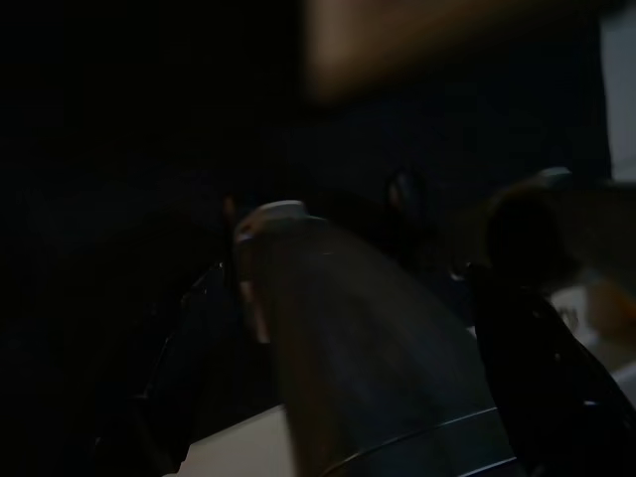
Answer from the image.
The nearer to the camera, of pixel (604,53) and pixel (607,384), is pixel (607,384).
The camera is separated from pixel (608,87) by 79.5 centimetres.
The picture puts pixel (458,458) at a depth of 9.3 centimetres.
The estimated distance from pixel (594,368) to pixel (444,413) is 4.0 centimetres.
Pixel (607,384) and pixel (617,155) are 94.9 centimetres apart.
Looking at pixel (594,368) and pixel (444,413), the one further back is pixel (444,413).
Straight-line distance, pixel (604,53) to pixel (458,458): 93.8 centimetres.
